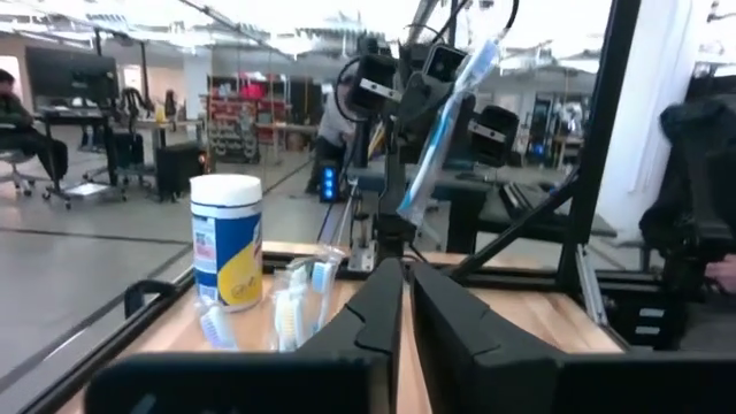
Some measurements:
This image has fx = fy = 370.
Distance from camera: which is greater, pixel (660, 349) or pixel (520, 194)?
It would be pixel (520, 194).
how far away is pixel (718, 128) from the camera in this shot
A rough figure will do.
30 inches.
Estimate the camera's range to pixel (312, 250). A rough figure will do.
Maybe 37 inches.
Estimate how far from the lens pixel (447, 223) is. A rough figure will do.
Around 48 inches.
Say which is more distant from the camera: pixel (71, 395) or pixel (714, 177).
Pixel (714, 177).
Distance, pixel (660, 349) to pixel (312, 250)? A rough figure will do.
Best guess: 34 inches.
